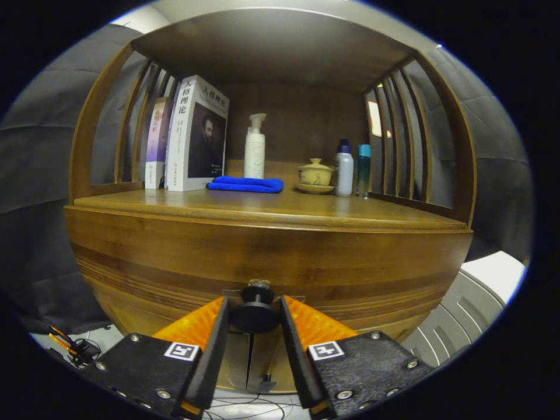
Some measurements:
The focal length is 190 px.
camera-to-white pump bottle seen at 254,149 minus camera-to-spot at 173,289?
Looks like 24.0 cm.
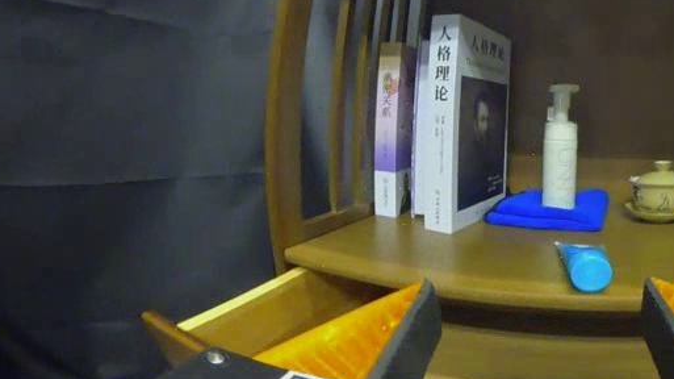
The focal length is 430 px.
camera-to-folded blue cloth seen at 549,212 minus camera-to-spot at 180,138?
Looks like -49.3 cm.
